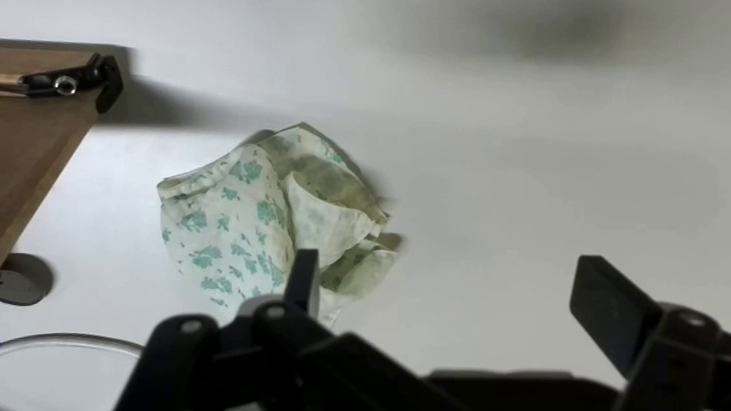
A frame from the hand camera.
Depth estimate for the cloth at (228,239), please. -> 339mm
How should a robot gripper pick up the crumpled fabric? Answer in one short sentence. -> Pinch a raised fold gently and lift it slowly.
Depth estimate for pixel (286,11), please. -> 334mm
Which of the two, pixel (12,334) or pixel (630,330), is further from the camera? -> pixel (12,334)
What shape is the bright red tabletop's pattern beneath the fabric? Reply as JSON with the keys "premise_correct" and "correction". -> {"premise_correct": false, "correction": "The surface beneath the fabric is plain white, not bright red, and has no pattern."}
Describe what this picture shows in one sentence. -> A crumpled pale cloth with a green floral print lies on a white surface, with black gripper fingers at the bottom and part of a brown board with a black and metal fitting at the left.
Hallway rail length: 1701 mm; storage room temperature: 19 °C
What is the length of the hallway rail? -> 1701 mm
